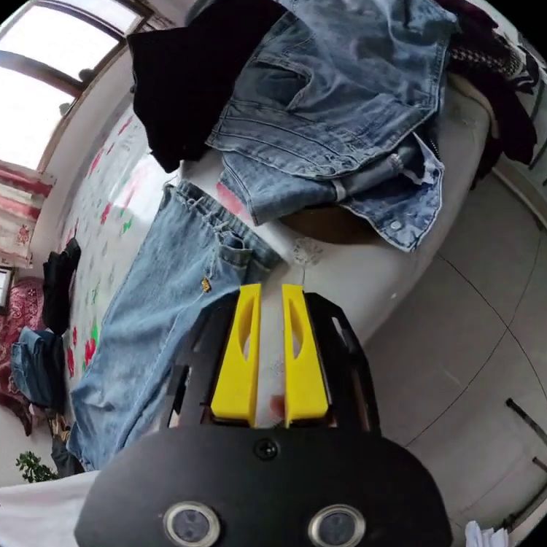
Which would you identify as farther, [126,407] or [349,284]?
[126,407]

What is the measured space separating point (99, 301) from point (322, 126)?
541 millimetres

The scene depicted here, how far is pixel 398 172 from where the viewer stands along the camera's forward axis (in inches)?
5.57

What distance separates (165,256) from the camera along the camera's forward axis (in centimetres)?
26.9

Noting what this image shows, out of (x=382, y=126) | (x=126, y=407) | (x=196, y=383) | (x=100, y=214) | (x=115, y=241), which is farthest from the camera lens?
(x=100, y=214)

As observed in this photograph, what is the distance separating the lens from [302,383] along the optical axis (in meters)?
0.064

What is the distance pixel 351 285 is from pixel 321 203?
0.228ft

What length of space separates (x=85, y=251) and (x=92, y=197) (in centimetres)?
29.9

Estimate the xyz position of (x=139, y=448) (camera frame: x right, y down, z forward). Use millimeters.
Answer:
(-37, 48, 36)

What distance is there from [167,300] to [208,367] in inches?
8.49

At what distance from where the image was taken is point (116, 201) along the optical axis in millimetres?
440

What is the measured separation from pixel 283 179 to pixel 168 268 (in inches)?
7.68

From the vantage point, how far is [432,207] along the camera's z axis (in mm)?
127

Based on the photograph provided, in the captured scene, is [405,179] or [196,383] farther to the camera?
[405,179]

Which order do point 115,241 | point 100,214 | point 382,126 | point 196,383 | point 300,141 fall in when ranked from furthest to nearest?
point 100,214
point 115,241
point 300,141
point 382,126
point 196,383

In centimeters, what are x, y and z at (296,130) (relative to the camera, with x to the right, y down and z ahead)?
(2.5, -14.7, 18.3)

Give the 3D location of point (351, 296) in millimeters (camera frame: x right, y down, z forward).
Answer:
(63, 18, 157)

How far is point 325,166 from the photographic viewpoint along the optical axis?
0.155 m

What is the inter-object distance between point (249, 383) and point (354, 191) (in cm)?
14.9

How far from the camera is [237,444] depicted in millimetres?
41

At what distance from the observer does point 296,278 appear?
180 millimetres

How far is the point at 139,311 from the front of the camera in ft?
0.890

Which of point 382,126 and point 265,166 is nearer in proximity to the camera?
point 382,126
